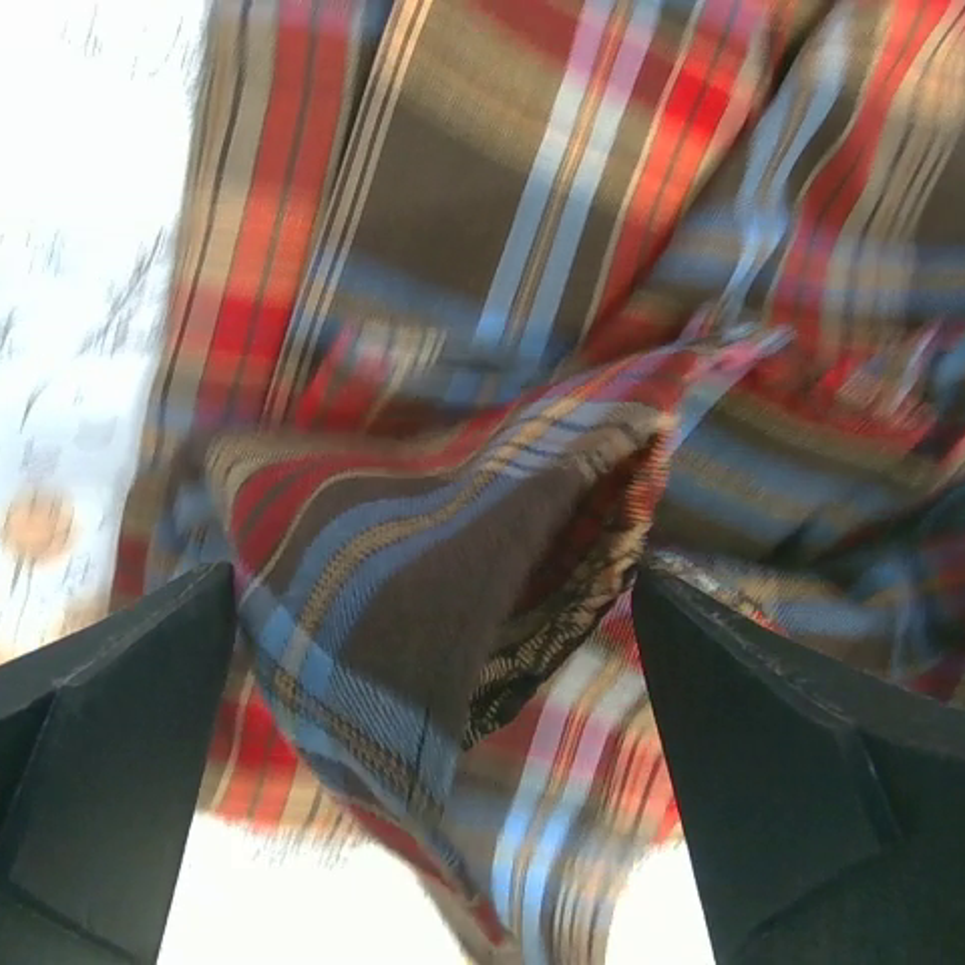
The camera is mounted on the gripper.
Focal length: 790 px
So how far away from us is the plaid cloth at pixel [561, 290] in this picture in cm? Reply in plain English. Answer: About 22.2 centimetres from the camera.
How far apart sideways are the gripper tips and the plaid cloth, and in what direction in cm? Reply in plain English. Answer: 3.5 centimetres right or so.
